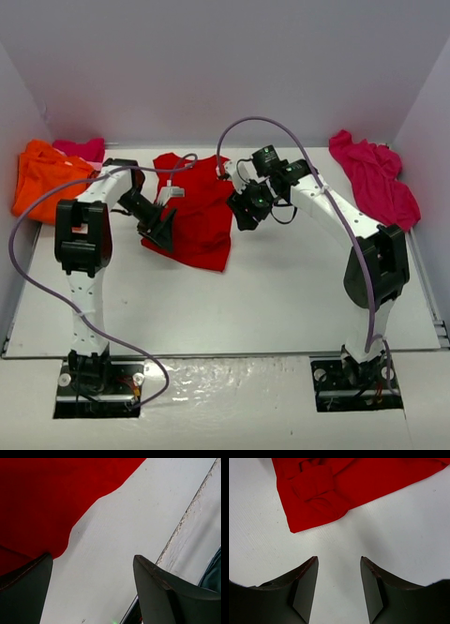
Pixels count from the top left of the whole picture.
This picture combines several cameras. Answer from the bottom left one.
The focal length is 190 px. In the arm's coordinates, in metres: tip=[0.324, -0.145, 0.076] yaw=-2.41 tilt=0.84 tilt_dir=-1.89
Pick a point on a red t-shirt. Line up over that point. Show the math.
Red t-shirt: at (20, 481)
Going straight down, the gripper lands at: (56, 535)
Offset right in the image ≈ -0.036 m
Offset up in the image ≈ 0.062 m
Image right, in the arm's axes = (cos(yaw), sin(yaw)) = (cos(-2.41), sin(-2.41)) = (-0.744, -0.668)
Image up, in the arm's axes = (-sin(yaw), cos(yaw)) = (0.668, -0.744)
Move = offset right × image right + offset up × image up = -0.036 × (-0.744, -0.668) + 0.062 × (0.668, -0.744) = (0.068, -0.022) m
New position = tip + move = (0.324, -0.145) + (0.068, -0.022) = (0.392, -0.167) m
Distance to move = √(0.068² + (-0.022)²) = 0.071 m
Already lined up (within 0.02 m)? 0.071 ≥ 0.02, so no
